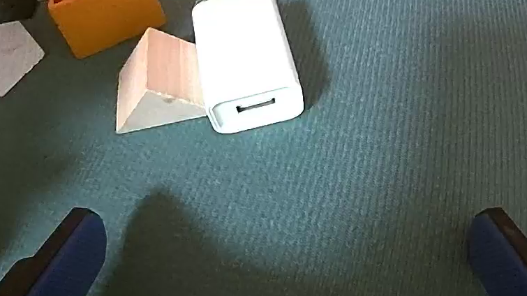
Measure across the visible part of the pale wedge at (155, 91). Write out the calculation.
Real span ≈ 3.4 cm
Opposite edges: (146, 30), (161, 126)
Apparent span = sqrt((161 - 146)^2 + (126 - 30)^2) = 97 px
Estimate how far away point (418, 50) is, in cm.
15.5
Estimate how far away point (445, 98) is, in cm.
14.1
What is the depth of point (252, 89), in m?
0.128
